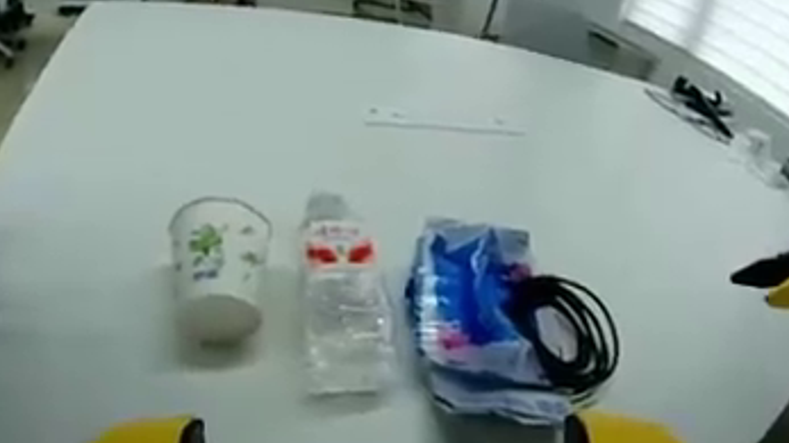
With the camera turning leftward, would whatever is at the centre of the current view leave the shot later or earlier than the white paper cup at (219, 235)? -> Earlier.
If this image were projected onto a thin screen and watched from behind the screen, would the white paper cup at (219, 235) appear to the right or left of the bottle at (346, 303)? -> Right.
